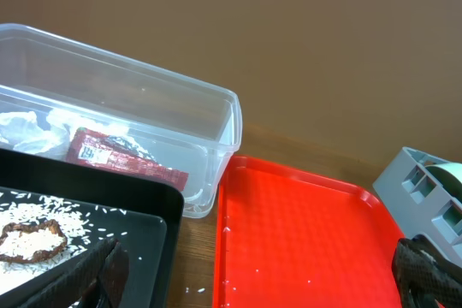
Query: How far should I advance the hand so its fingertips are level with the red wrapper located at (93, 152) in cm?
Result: 18.1
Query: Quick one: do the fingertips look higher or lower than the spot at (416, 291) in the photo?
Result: higher
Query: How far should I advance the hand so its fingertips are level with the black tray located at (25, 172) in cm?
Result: 16.5
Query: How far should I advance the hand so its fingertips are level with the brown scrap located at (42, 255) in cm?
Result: 8.7
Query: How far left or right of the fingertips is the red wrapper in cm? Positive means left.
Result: 16.9
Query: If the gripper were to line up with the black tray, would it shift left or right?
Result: left
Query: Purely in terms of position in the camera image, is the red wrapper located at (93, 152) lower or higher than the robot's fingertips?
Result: higher
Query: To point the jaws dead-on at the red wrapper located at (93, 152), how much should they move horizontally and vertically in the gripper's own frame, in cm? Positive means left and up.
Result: 16.9, -4.9
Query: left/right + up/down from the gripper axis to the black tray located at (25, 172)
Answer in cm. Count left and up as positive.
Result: 23.3, -6.3
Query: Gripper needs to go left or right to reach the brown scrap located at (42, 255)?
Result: left
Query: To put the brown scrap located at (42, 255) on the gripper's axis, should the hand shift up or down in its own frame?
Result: down
